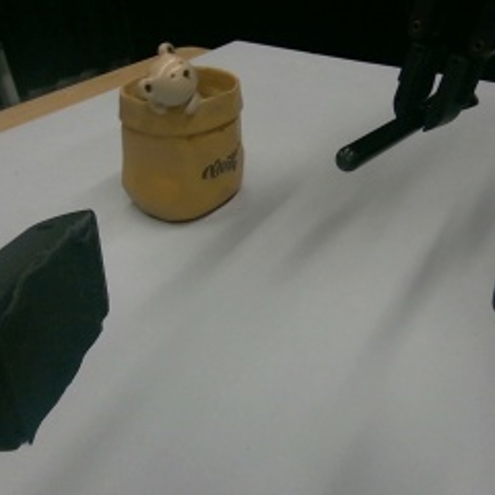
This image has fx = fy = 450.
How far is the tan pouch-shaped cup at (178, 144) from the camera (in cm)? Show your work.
Physical size ~ 7.7 cm
Endpoints: (122, 144), (242, 144)
Size in pixels = 242 - 122 = 120 px
Depth = focal length * physical size / size in pixels = 450 * 7.7 / 120 = 28.9 cm
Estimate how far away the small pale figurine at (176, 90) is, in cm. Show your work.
Physical size ~ 3.2 cm
Endpoints: (151, 66), (195, 109)
Size in pixels = sqrt((195 - 151)**2 + (109 - 66)**2) = 62 px
Depth = focal length * physical size / size in pixels = 450 * 3.2 / 62 = 23.2 cm
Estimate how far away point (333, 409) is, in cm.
19.1
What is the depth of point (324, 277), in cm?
25.9
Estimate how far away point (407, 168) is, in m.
0.364
